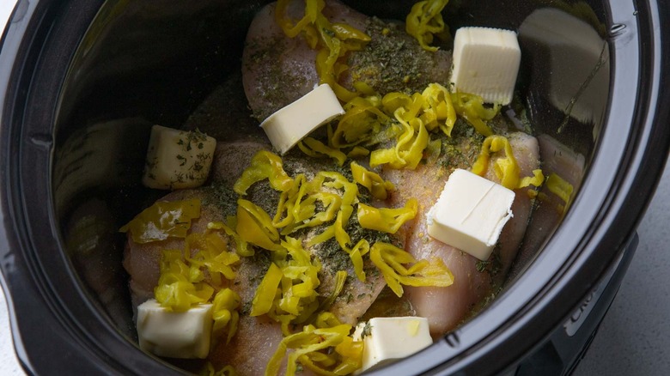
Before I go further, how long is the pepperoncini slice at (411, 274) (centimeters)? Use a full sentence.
In real life, the pepperoncini slice at (411, 274) is about 3.4 centimeters long.

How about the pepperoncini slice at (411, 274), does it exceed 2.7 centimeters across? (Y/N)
N

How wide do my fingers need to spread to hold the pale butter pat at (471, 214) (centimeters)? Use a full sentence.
Side to side, the width of the pale butter pat at (471, 214) is about 3.0 centimeters.

